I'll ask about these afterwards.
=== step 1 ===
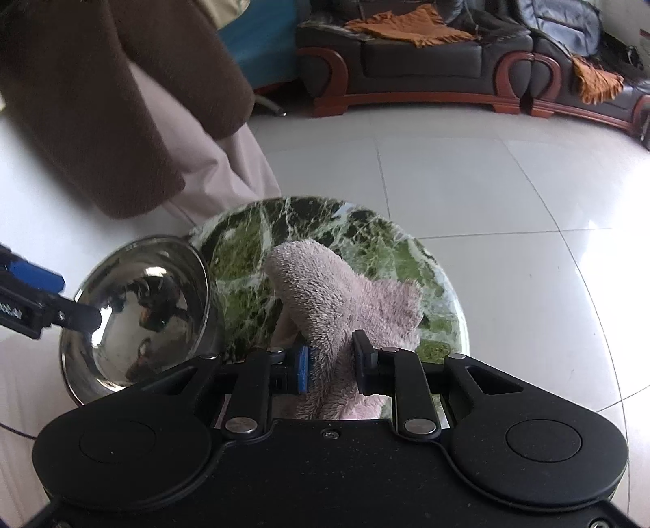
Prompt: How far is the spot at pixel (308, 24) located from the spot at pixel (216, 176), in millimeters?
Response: Estimated: 1166 millimeters.

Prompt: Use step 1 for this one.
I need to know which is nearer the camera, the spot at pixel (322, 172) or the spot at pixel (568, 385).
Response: It looks like the spot at pixel (568, 385) is nearer.

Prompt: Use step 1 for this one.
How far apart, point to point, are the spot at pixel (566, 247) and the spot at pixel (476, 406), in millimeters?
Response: Just about 983 millimeters.

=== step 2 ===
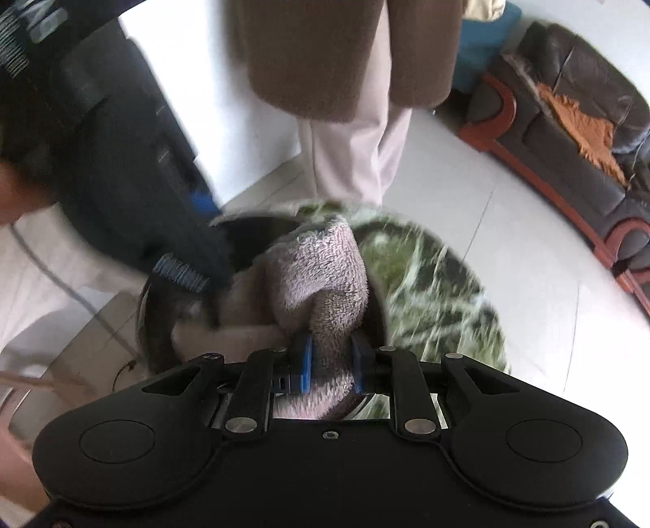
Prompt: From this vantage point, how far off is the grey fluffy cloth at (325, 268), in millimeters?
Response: Approximately 133 millimeters.

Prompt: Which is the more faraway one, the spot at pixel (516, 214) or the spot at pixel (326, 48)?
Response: The spot at pixel (516, 214) sits farther back.

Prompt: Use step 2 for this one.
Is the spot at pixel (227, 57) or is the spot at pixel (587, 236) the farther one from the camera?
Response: That would be the spot at pixel (587, 236).

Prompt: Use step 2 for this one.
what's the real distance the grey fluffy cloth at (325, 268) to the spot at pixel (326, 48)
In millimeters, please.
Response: Just about 406 millimeters.

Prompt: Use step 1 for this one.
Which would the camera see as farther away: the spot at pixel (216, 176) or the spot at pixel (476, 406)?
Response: It's the spot at pixel (216, 176).

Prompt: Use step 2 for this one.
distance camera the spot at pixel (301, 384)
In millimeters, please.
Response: Depth: 99 millimeters.

